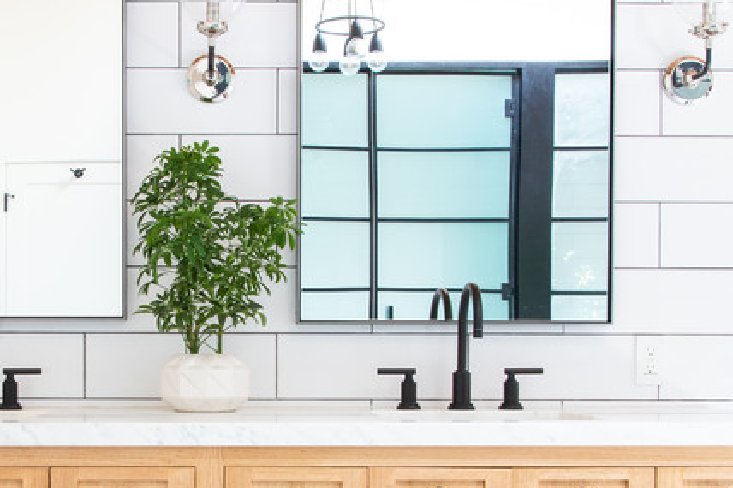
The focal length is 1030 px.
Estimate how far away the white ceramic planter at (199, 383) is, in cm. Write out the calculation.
Edge pixels: (160, 382), (249, 382)
Actual size ≈ 19.0 cm
Apparent size = 249 − 160 = 89 px
Depth = focal length × actual size ÷ apparent size = 1030 × 19.0 ÷ 89 = 219.9 cm
